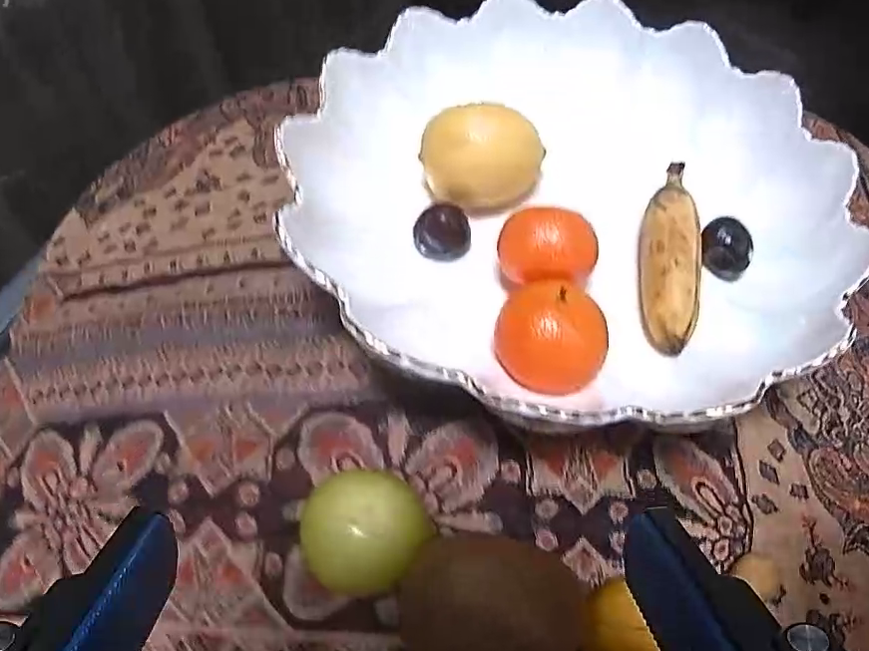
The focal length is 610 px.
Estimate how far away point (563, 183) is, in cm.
31.9
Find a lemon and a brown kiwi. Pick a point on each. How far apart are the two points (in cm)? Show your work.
Lemon: pixel (482, 153), depth ≈ 27.9 cm
Brown kiwi: pixel (493, 611), depth ≈ 17.2 cm
Gap across the image ≈ 17.3 cm
Depth gap = 27.9 - 17.2 = 10.7 cm
Straight-line distance = sqrt(gap across the image^2 + depth gap^2) = sqrt(17.3^2 + 10.7^2) = 20.3 cm
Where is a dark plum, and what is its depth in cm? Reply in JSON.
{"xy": [725, 242], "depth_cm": 26.3}
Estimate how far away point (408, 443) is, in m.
0.255
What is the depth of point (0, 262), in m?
0.385
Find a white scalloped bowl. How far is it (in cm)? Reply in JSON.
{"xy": [620, 99], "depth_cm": 32.7}
